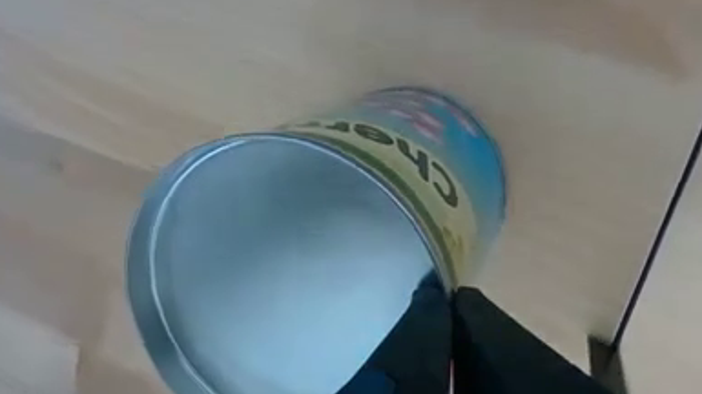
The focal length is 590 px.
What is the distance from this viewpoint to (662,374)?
0.226 m

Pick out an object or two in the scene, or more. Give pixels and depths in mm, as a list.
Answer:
- can (303,270): 125 mm

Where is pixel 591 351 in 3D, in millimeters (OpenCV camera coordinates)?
(99, 63, 234)

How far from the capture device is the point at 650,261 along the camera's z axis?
22.1 cm

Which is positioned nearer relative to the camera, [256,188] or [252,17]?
[256,188]

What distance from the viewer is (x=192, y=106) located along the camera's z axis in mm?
235

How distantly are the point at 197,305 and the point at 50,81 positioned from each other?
0.566 feet

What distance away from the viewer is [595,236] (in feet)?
0.744

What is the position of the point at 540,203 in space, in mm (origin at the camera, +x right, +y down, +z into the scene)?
(62, 2, 190)

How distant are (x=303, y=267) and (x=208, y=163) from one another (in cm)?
2.9

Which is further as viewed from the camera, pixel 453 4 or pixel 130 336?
pixel 130 336

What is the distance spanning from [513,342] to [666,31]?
17.5cm

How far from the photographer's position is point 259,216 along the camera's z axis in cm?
12.4

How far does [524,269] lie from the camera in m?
0.195

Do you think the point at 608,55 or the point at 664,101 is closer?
the point at 608,55

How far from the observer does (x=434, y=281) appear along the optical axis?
0.360 feet

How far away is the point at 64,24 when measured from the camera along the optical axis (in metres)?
0.250

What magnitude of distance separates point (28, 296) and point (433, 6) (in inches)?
11.55
